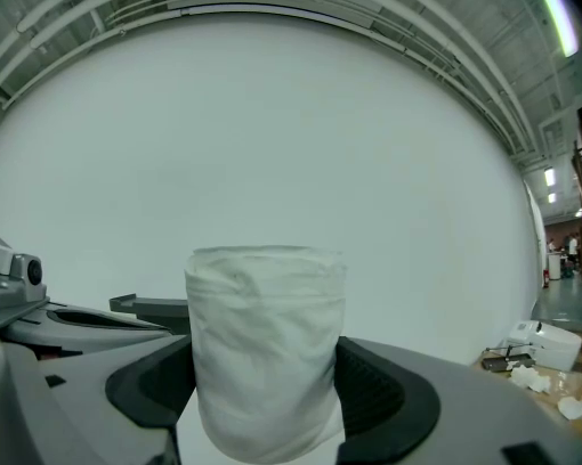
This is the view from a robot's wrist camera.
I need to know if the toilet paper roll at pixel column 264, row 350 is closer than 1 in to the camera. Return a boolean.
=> false
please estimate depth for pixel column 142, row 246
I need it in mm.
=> I'd estimate 297 mm.
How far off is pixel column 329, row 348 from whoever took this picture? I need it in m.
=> Roughly 0.067 m from the viewpoint.
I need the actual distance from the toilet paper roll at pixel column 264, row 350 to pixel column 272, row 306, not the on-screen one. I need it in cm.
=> Roughly 1.7 cm in a straight line.
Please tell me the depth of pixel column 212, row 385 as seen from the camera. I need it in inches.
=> It's about 2.0 in away.
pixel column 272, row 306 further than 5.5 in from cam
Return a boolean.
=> false
